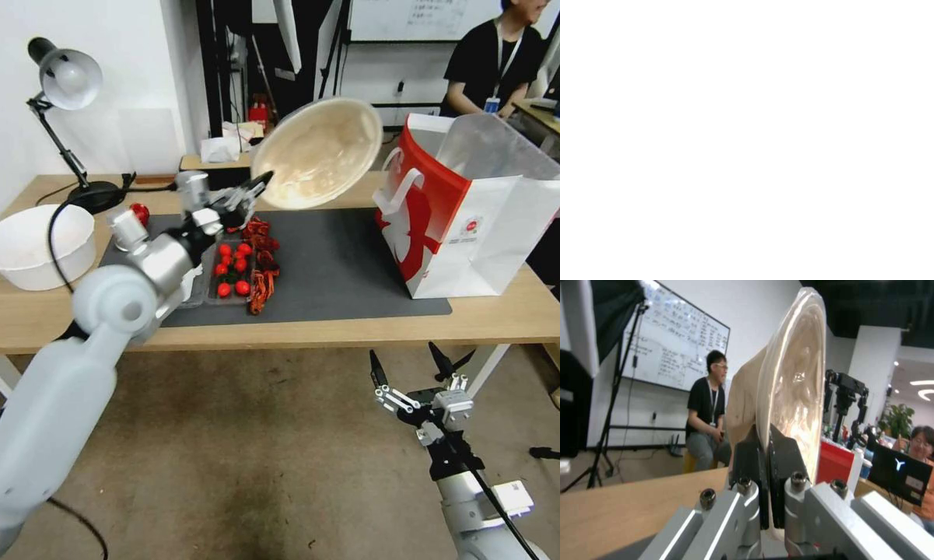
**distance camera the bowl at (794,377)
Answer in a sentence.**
It's roughly 0.20 m from the lens.

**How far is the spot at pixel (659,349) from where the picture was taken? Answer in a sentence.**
The camera is 2.42 m from the spot at pixel (659,349).

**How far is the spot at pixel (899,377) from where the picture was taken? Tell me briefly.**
4.84 m, roughly.

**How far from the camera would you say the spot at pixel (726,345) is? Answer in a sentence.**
The spot at pixel (726,345) sits about 3.17 m away.

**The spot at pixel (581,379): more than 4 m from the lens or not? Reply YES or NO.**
NO

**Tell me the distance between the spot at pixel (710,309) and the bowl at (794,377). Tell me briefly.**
Estimated: 3.02 m.

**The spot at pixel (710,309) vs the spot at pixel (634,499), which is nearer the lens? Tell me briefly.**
the spot at pixel (634,499)

